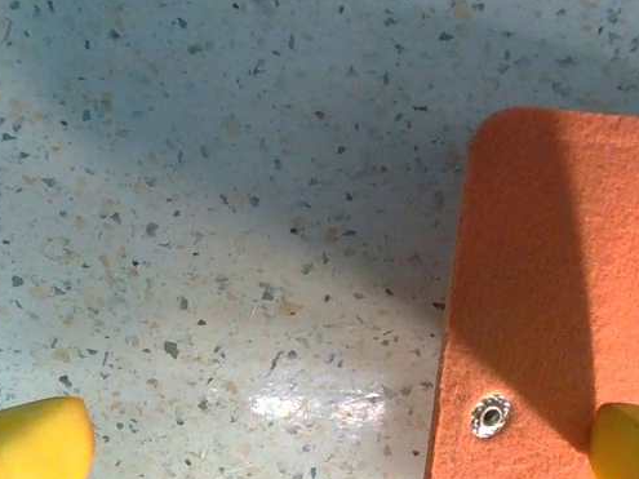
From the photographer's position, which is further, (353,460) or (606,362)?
(353,460)

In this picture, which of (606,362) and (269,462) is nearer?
(606,362)

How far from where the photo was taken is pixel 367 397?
0.392ft

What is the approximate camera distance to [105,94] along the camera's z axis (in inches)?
4.28

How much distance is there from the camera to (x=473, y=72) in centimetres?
10.4

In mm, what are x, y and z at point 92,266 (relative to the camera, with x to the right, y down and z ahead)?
(-52, 6, 116)

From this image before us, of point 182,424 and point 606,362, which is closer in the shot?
point 606,362

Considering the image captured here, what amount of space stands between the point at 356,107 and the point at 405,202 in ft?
0.07

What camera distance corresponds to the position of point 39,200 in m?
0.11

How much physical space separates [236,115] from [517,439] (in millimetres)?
90

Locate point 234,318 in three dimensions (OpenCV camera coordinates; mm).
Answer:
(-20, 18, 117)

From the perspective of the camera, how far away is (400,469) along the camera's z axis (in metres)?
0.12

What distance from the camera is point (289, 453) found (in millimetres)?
123

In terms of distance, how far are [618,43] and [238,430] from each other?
0.12 meters

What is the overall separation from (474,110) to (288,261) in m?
0.05

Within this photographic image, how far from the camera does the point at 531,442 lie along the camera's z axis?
104 millimetres

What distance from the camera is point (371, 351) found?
0.384 feet

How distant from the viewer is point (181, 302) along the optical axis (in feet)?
0.38

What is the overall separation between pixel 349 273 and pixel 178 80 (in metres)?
0.06

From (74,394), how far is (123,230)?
4.4cm

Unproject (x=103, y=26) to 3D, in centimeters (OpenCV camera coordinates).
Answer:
(-4.5, -4.5, 10.6)
